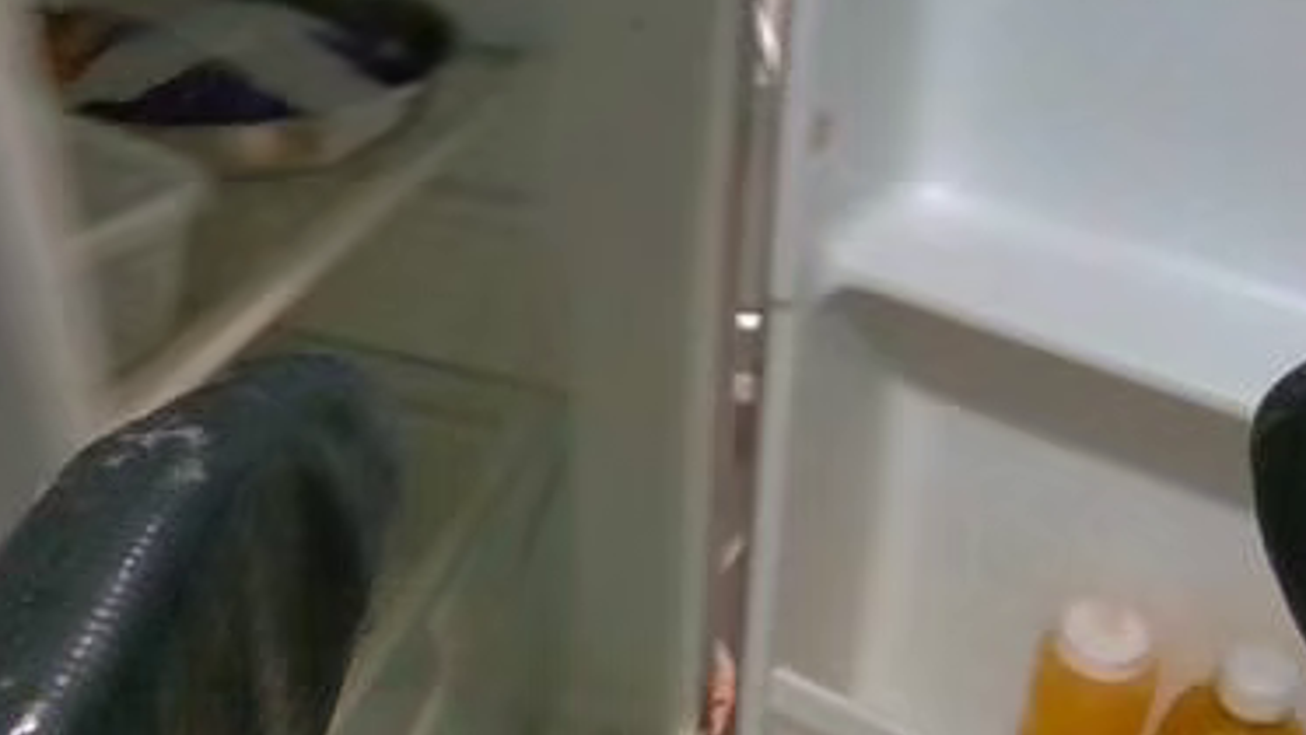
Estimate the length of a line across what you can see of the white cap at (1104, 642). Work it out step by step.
Actual size ≈ 3.6 cm
Edge pixels: (1060, 628), (1146, 656)
Size in the image = √((1146 − 1060)² + (656 − 628)²) = 90 px
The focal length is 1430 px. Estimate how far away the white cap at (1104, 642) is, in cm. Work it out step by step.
Depth = focal length × actual size / size in the image = 1430 × 3.6 / 90 = 57.2 cm
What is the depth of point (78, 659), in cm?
6.4
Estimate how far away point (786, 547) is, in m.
0.663
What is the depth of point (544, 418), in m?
0.700
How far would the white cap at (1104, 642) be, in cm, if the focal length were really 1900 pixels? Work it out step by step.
Depth = focal length × actual size / size in the image = 1900 × 3.6 / 90 = 76.0 cm
